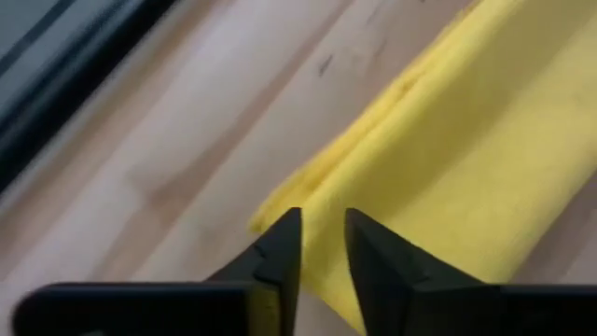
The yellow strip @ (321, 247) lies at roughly 13 centimeters from the camera.
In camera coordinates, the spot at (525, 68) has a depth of 15 centimeters.
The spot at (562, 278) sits 14 centimeters from the camera.
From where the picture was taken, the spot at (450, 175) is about 14 centimeters away.
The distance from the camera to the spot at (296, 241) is 8 centimeters.
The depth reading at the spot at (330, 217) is 13 centimeters.
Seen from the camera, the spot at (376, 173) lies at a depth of 13 centimeters.
